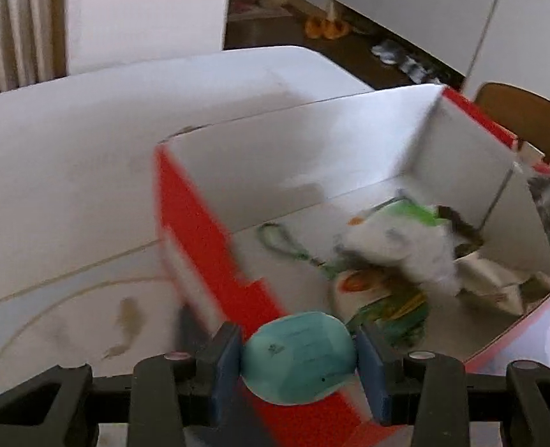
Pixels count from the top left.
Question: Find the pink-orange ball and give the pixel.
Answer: The camera can't see the pink-orange ball from here.

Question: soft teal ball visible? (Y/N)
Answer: Y.

